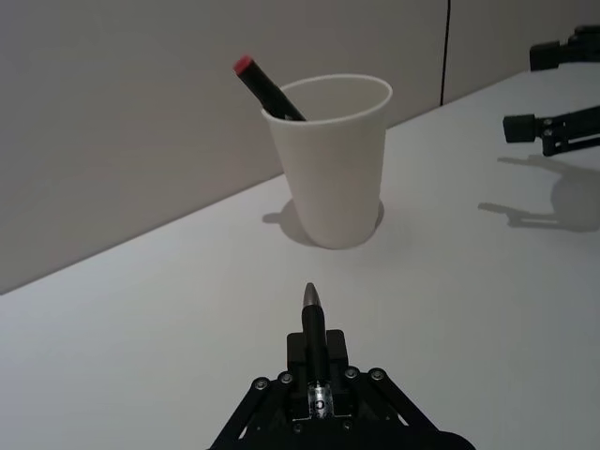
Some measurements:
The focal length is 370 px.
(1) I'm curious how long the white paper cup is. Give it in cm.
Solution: 12 cm
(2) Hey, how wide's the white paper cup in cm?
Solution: 7 cm
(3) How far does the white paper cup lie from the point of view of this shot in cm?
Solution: 22 cm
